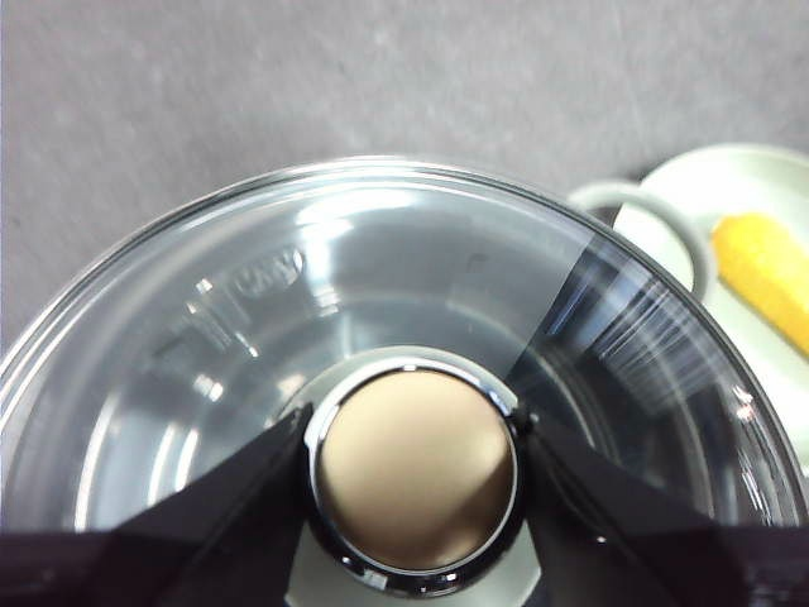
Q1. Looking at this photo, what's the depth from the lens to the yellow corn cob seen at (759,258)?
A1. 344 mm.

